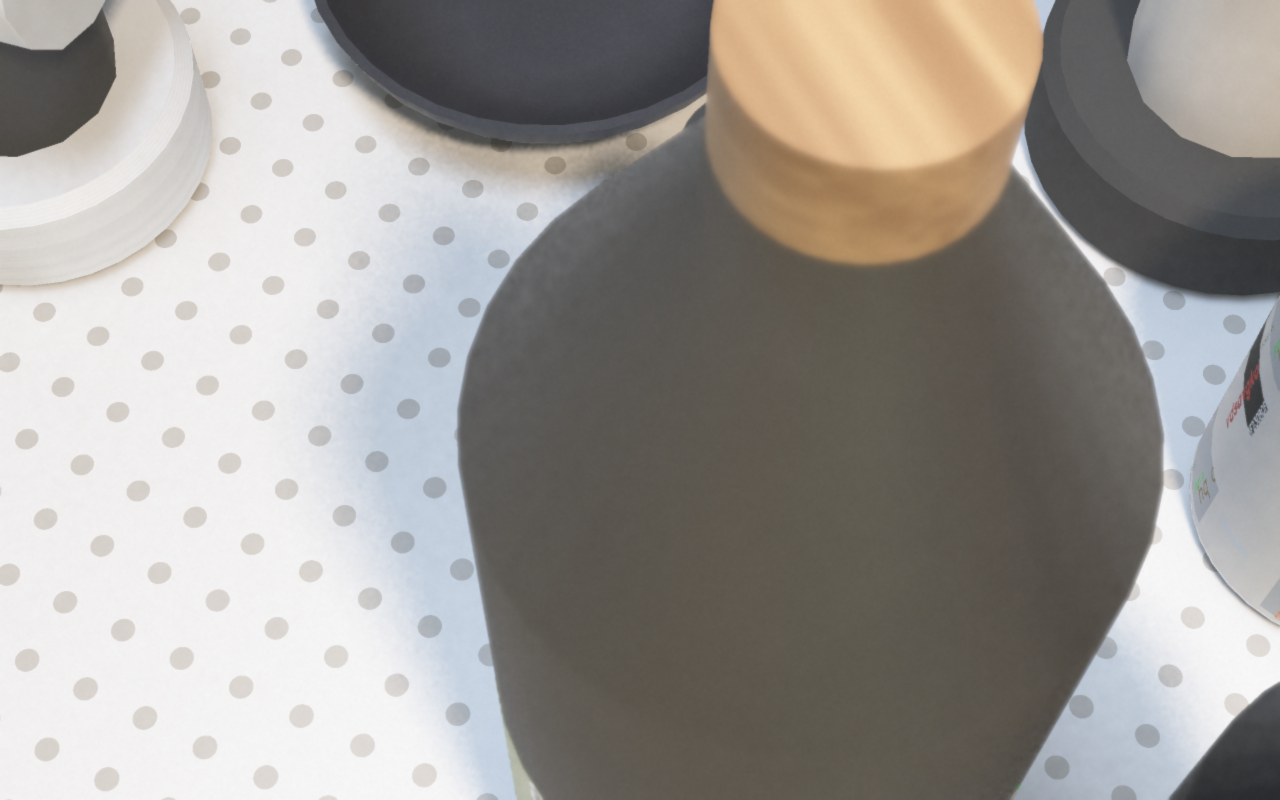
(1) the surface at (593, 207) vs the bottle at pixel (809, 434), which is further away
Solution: the surface at (593, 207)
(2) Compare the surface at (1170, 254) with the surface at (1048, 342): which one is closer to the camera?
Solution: the surface at (1048, 342)
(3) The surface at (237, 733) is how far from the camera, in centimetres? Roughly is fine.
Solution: 48 cm
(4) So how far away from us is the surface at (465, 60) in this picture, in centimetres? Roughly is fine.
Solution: 56 cm
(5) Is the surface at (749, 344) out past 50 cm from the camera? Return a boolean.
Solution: false
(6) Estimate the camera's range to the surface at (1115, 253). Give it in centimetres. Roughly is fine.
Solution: 53 cm
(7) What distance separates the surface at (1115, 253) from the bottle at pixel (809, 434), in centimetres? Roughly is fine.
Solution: 34 cm
